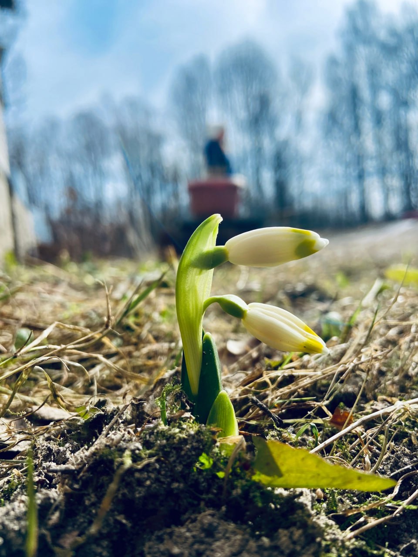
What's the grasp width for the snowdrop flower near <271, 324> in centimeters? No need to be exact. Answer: 1 centimetre.
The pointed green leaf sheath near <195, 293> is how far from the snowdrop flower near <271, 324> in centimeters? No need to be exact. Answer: 2 centimetres.
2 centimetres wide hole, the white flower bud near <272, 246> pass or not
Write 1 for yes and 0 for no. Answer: 1
